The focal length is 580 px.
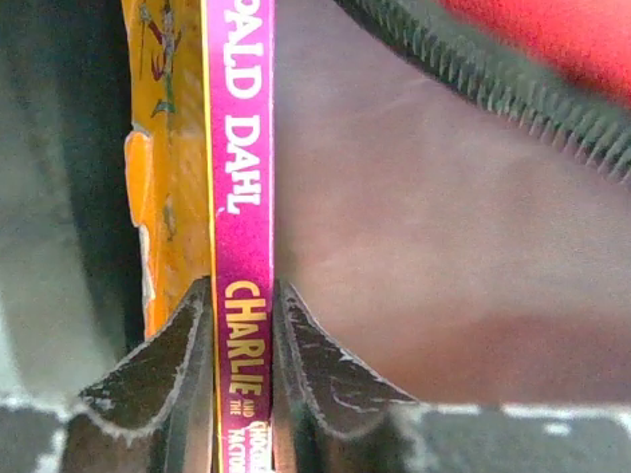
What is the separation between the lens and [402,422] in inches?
1.36

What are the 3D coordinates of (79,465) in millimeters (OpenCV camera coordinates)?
(-15, 14, 35)

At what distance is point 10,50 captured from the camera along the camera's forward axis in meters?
0.183

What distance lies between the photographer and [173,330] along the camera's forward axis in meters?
0.104

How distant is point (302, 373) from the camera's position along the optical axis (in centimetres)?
8.7

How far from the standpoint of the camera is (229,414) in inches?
5.13

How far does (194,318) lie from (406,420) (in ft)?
0.268

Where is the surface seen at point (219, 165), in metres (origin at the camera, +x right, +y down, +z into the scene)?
(-0.018, -0.013, 0.107)

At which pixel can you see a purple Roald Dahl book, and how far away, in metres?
[237, 98], 0.102 metres

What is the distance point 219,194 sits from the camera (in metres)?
0.109

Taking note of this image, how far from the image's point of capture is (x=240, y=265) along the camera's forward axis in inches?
4.50

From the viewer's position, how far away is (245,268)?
11.5 cm
